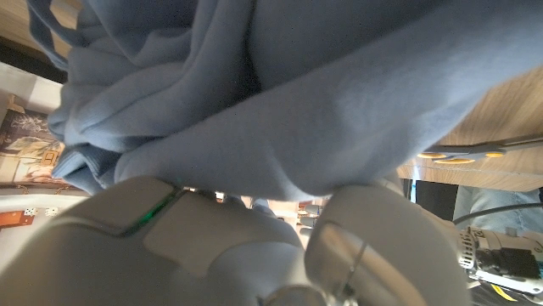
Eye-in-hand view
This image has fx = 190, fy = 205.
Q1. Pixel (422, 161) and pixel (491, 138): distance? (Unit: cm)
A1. 16.9 cm

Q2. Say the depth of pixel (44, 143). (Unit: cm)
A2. 31.6 cm

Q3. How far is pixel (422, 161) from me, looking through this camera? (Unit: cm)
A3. 42.6 cm

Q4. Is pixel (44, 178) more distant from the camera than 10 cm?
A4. yep

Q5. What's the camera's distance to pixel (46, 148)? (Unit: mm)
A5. 319 mm

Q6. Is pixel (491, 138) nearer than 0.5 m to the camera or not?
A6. yep

